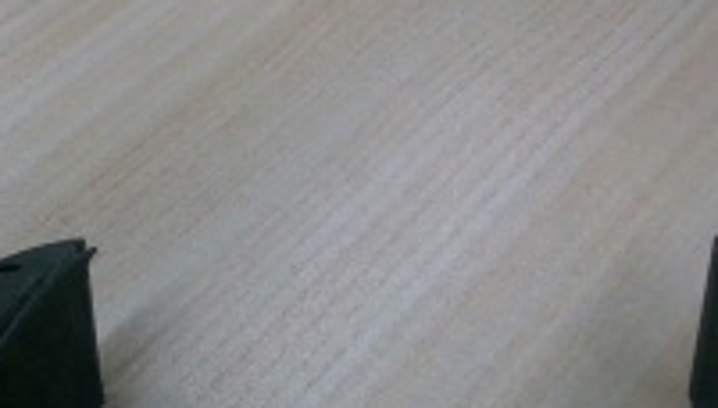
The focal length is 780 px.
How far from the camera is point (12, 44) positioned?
132 mm

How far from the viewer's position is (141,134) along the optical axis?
12.3 cm

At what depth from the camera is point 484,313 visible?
11.0 cm

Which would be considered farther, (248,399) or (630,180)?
(630,180)

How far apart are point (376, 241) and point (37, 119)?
59 millimetres

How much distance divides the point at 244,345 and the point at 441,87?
0.06 m

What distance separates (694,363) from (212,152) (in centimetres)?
7.6

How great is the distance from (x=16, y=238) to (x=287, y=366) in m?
0.04

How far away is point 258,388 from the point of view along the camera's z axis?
0.10 metres

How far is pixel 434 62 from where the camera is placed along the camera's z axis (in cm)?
13.3

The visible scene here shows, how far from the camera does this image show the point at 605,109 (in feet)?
0.42

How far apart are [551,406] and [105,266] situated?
65 millimetres

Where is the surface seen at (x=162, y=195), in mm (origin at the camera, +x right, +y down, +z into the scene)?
(-30, -1, 117)

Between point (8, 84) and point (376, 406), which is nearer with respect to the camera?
point (376, 406)

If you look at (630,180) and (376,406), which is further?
(630,180)

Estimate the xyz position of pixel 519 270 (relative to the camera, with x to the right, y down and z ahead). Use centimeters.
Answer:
(2.3, 1.0, 11.3)

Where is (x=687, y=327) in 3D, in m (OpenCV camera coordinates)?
(0.046, 0.017, 0.110)

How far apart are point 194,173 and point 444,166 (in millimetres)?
39

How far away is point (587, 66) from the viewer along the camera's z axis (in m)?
0.13

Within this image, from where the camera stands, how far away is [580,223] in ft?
0.39

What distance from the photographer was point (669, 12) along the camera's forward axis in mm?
142
